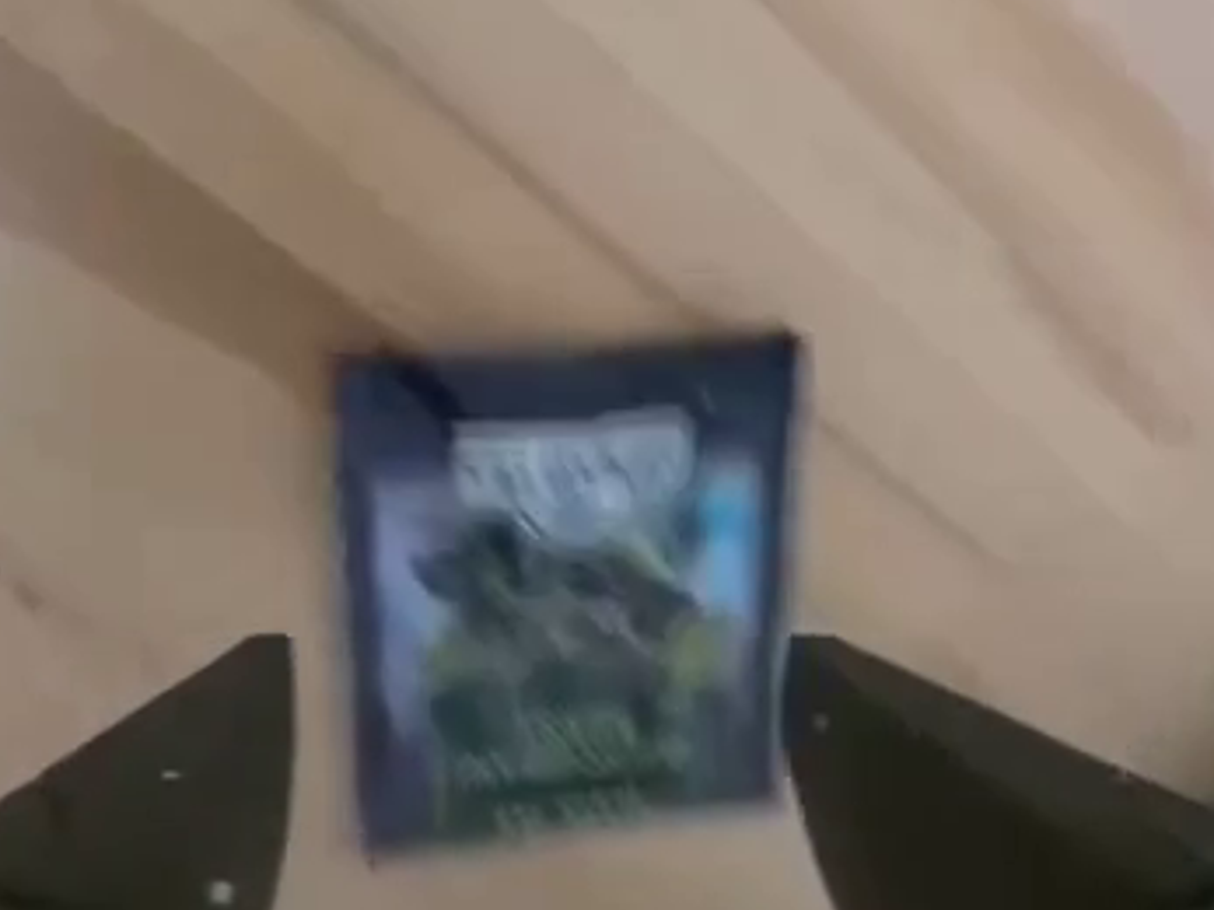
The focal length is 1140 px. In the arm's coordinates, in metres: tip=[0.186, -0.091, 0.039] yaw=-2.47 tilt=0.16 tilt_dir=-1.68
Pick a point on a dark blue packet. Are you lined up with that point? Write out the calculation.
Dark blue packet: pixel (568, 596)
Spot straight below the gripper: (484, 542)
Error right in the picture ≈ 0.012 m
Error up in the picture ≈ -0.008 m
Picture right, in the arm's axes = (cos(yaw), sin(yaw)) = (cos(-2.47), sin(-2.47)) = (-0.783, -0.622)
Picture up, in the arm's axes = (-sin(yaw), cos(yaw)) = (0.622, -0.783)
Move = error right * picture right + error up * picture up = 0.012 * (-0.783, -0.622) + (-0.008) * (0.622, -0.783) = (-0.014, -0.001) m
Goal = tip + move = (0.186, -0.091) + (-0.014, -0.001) = (0.172, -0.092) m
Distance to move = sqrt((-0.014)^2 + (-0.001)^2) = 0.014 m
Lined up (within 0.02 m)? 0.014 < 0.02, so yes
